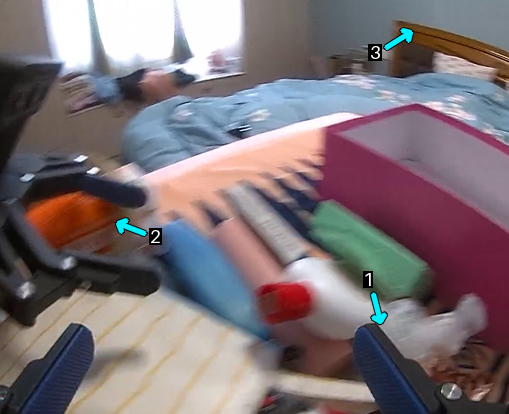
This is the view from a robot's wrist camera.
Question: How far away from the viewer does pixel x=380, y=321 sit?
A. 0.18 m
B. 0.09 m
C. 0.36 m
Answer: A

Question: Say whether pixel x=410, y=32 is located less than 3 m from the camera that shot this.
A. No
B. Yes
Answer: B

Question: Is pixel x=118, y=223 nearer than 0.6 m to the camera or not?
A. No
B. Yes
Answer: B

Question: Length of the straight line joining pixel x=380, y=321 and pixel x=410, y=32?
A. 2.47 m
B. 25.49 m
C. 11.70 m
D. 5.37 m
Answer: A

